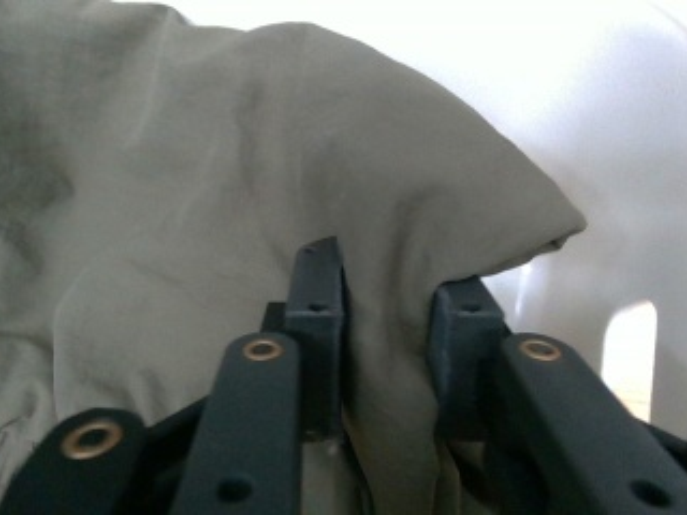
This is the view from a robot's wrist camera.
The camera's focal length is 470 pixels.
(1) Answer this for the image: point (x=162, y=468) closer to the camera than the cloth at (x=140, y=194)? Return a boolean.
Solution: true
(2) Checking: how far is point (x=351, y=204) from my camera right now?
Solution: 9.4 cm
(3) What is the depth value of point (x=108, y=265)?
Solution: 13.5 cm
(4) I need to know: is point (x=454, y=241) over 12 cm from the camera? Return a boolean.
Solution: false
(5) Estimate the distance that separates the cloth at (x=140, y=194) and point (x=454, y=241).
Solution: 10.5 cm
